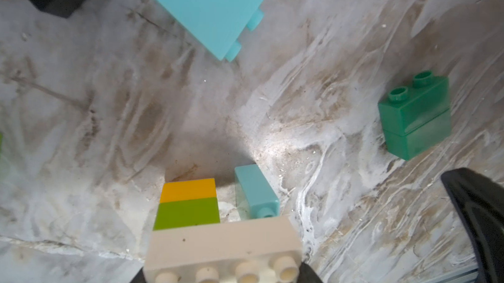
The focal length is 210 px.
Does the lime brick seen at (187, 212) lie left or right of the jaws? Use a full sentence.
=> From the hand's current position, the lime brick seen at (187, 212) is to the left.
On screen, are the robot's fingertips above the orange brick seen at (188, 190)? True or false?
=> False.
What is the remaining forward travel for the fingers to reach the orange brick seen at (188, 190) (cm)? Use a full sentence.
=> Looking down the gripper's axis, the fingertips are behind the orange brick seen at (188, 190) by 3.7 cm.
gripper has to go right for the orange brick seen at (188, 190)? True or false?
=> false
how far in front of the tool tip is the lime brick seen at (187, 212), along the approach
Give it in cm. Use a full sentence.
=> Moving straight along its axis, the tool tip reaches the level of the lime brick seen at (187, 212) after 1.9 cm.
